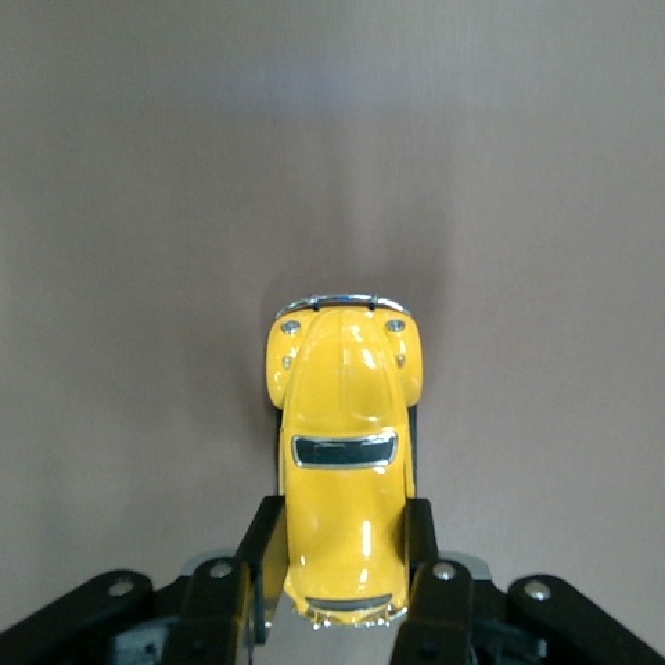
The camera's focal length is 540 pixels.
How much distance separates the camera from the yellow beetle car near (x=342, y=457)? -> Roughly 14.6 centimetres.
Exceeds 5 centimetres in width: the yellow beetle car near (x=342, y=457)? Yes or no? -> no
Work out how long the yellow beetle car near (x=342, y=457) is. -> It comes to about 9.6 centimetres.
